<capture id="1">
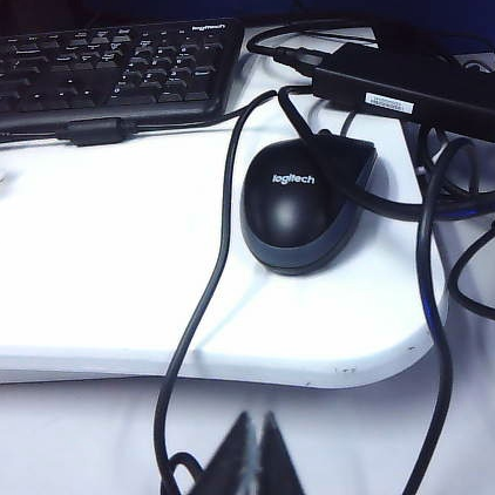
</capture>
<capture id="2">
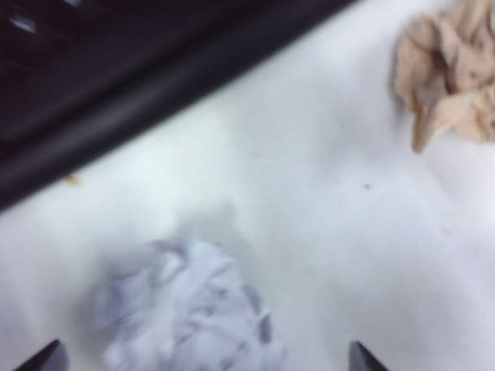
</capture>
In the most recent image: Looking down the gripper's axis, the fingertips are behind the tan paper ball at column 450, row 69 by 6.6 cm.
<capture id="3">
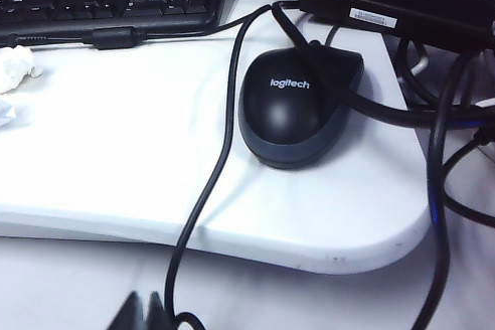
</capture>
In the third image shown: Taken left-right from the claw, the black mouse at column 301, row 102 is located 6.3 cm right.
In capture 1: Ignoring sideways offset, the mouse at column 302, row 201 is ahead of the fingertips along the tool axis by 14.0 cm.
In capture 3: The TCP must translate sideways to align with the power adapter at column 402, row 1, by 15.9 cm right.
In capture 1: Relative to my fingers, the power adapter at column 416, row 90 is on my right.
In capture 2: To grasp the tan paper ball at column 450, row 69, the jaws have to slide right.
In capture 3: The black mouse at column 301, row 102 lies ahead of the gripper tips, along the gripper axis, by 13.5 cm.
